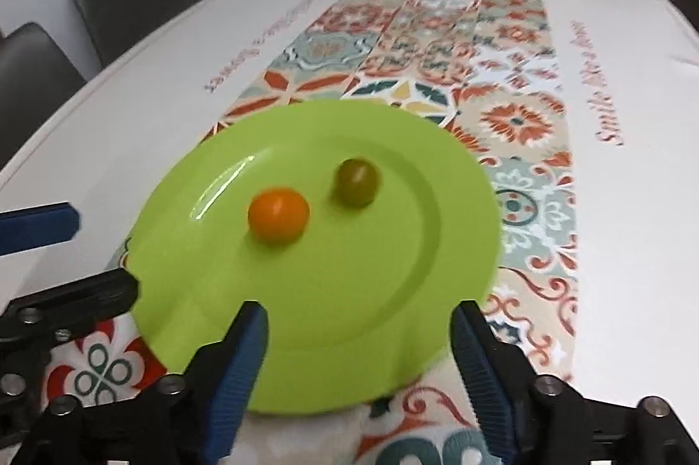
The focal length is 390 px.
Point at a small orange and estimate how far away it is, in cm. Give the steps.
Position in the image: (277, 215)
Edges: (247, 216), (308, 216)
Apparent size = 308 - 247 = 61 px
True size ≈ 3.5 cm
Depth = focal length * true size / apparent size = 390 * 3.5 / 61 = 22.4 cm
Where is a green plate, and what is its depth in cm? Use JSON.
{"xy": [359, 298], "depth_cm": 19.6}
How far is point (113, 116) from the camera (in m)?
0.368
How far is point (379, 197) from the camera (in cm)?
24.0
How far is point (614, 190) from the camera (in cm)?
23.3
